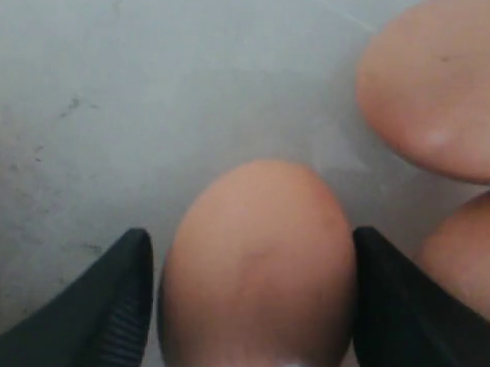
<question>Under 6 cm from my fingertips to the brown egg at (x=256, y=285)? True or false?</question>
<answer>true</answer>
